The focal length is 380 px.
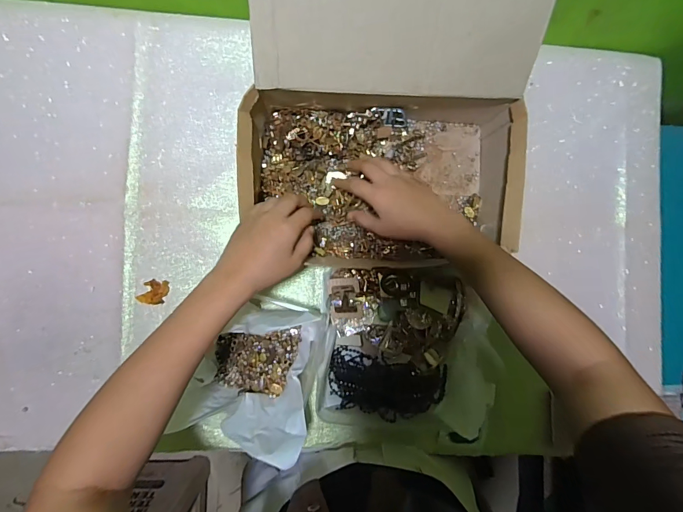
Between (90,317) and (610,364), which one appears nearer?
(610,364)

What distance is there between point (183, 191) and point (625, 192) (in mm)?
636

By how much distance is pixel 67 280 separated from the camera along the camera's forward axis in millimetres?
505

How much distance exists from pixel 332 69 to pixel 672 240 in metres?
0.716

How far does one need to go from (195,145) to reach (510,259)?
43.3 cm

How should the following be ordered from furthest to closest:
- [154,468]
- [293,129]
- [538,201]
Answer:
[154,468], [538,201], [293,129]

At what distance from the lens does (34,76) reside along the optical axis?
1.686 feet

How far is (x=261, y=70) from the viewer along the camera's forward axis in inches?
16.34

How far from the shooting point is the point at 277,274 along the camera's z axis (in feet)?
1.267

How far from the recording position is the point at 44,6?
51.8 cm

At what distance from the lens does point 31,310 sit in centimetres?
50.0

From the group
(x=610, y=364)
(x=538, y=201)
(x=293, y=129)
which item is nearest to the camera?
(x=610, y=364)

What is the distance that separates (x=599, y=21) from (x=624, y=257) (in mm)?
330

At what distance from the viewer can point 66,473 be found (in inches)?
10.42

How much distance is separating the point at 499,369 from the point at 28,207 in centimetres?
68.5

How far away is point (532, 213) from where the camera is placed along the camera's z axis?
0.585m

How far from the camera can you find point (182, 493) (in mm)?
1007

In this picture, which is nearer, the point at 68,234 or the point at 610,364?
the point at 610,364

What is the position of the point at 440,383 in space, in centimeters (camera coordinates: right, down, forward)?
(13.7, 17.8, 52.4)

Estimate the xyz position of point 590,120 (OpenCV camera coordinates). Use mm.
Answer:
(365, -199, 554)

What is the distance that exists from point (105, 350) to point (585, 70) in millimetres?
782

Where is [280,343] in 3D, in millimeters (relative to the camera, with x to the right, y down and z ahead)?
(-83, 118, 506)

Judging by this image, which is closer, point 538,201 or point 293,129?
point 293,129
